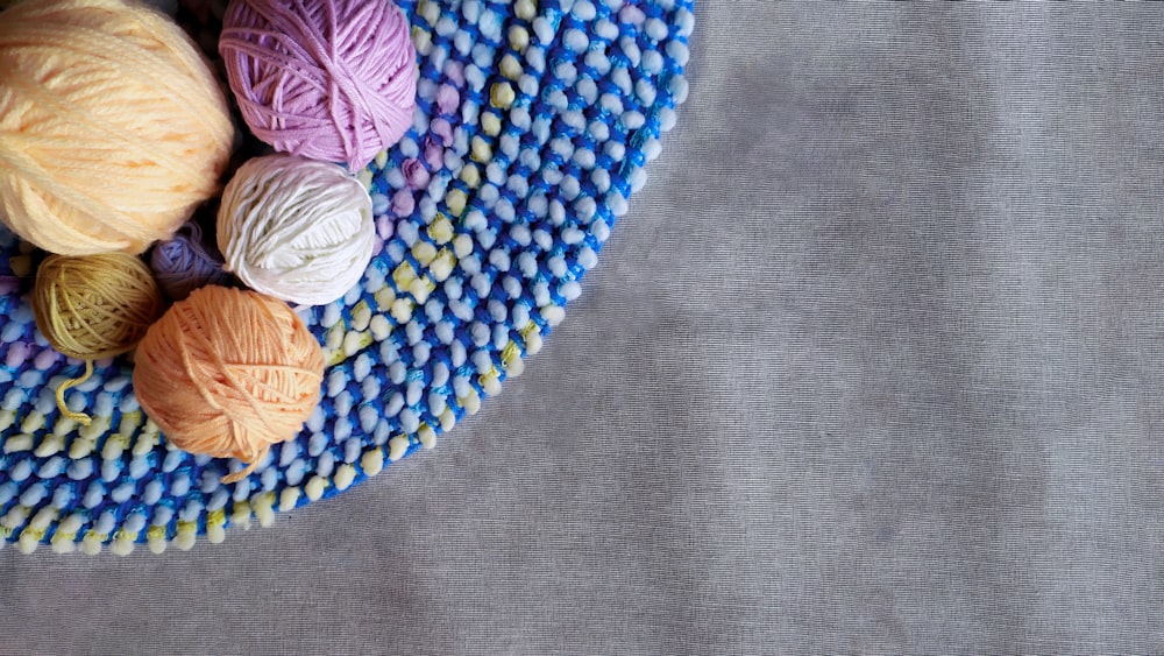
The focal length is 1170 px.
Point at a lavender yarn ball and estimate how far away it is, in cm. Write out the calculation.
Location: (185, 263)
Opposite edges: (150, 258), (226, 273)
Size in the image = √((226 - 150)² + (273 - 258)²) = 77 px
Actual size ≈ 3.0 cm
Depth = focal length · actual size / size in the image = 1170 · 3.0 / 77 = 45.6 cm
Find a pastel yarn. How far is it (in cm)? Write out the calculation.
Location: (229, 374)
Opposite edges: (134, 369), (320, 381)
Size in the image = √((320 - 134)² + (381 - 369)²) = 186 px
Actual size ≈ 7.0 cm
Depth = focal length · actual size / size in the image = 1170 · 7.0 / 186 = 44.0 cm
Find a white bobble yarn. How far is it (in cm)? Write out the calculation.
Location: (296, 228)
Opposite edges: (222, 195), (369, 261)
Size in the image = √((369 - 222)² + (261 - 195)²) = 161 px
Actual size ≈ 6.0 cm
Depth = focal length · actual size / size in the image = 1170 · 6.0 / 161 = 43.6 cm
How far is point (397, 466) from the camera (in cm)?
50.6
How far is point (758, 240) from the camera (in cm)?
49.6
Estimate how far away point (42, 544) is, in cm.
50.9
